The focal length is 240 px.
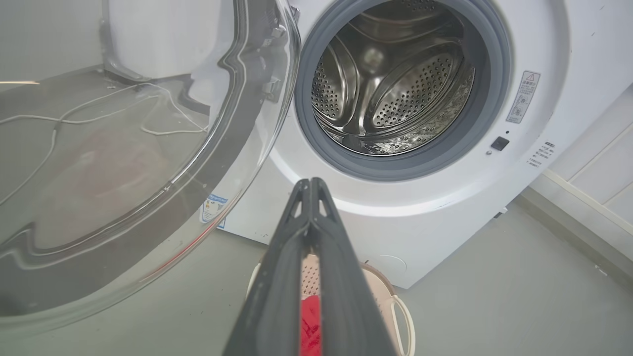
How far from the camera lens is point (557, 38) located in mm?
321

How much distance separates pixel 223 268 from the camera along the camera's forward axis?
595mm

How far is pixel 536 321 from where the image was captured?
78.3cm

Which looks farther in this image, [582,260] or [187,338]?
[582,260]

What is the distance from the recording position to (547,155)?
40.7cm

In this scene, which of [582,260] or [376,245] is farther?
[582,260]

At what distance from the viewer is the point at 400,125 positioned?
0.784 metres

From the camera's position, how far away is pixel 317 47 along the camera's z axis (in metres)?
0.381

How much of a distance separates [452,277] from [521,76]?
706 mm

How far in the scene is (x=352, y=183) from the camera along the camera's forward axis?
51.6cm

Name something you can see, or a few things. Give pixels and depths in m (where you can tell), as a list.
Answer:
- red cloth (310, 327)
- washing machine door (124, 149)
- laundry basket (402, 316)
- drum (391, 89): 0.764 m

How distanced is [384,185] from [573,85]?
33.5 centimetres

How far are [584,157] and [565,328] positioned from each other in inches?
34.29

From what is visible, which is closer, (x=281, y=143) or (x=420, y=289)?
(x=281, y=143)

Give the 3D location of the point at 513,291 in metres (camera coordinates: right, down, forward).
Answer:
(0.731, 0.441, 0.860)

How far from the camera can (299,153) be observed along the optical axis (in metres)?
0.494

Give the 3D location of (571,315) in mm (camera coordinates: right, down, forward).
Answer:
(988, 548, 859)

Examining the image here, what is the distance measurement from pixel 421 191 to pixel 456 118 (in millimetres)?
157
